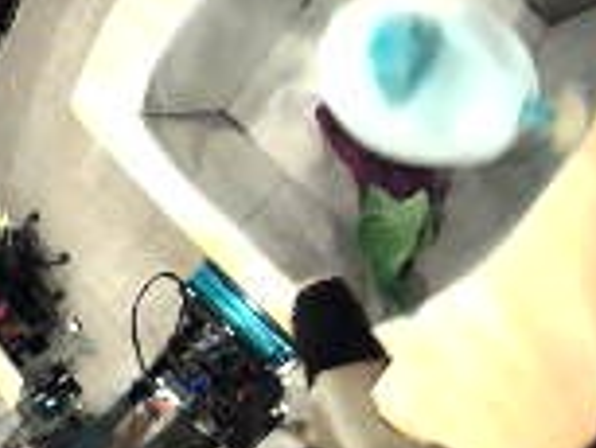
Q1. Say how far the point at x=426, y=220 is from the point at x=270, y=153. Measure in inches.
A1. 6.9

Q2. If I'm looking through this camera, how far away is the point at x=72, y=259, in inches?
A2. 60.2

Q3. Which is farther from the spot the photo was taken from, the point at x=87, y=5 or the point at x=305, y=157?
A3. point at x=87, y=5

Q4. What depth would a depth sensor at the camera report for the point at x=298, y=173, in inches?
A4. 12.5

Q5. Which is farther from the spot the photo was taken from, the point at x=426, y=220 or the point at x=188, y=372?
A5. point at x=188, y=372

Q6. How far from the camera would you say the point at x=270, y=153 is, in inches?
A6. 12.4

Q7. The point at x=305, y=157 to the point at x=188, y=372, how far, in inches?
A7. 22.6

